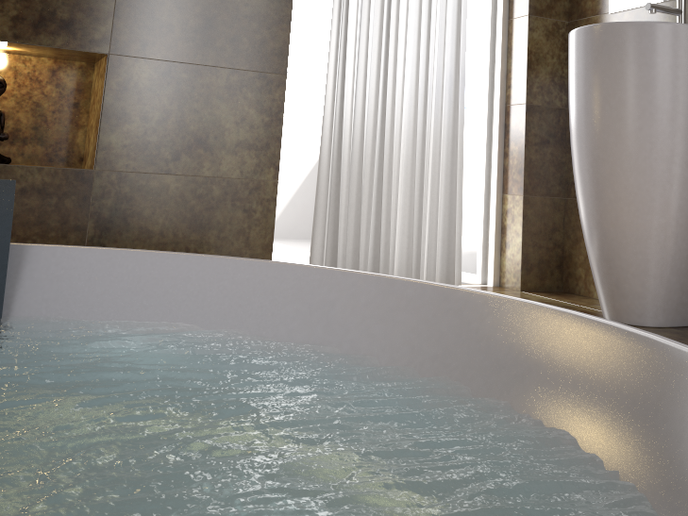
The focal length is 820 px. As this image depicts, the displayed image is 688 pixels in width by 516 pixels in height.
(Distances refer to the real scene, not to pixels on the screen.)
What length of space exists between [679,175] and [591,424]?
1.56 metres

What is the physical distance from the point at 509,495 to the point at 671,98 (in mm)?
1793

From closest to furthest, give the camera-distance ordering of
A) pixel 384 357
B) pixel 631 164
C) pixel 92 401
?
pixel 92 401
pixel 384 357
pixel 631 164

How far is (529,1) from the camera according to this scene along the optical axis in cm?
311

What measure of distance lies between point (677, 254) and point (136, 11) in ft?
5.93

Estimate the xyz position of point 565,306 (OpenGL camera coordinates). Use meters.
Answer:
(0.75, -0.16, -2.88)

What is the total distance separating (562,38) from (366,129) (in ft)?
3.26

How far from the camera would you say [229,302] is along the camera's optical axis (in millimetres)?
1624

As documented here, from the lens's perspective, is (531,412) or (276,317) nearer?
(531,412)

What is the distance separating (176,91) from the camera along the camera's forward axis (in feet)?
8.49

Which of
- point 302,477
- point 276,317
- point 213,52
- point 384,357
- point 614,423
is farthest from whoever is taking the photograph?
point 213,52

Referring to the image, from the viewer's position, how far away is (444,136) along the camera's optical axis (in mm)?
2985

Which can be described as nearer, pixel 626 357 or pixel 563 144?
pixel 626 357

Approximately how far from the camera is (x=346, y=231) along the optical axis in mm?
2825

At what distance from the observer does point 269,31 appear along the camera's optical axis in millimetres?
2689

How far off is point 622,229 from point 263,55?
1268 millimetres

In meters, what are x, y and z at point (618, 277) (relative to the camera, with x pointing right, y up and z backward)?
(0.82, -0.06, -2.51)

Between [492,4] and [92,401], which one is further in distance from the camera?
[492,4]

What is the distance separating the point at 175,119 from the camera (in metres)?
2.60

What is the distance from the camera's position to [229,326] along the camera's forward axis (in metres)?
1.60

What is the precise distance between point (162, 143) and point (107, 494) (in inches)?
74.1

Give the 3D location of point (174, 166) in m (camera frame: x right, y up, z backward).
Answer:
(-0.54, 0.29, -2.62)

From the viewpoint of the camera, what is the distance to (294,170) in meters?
5.41
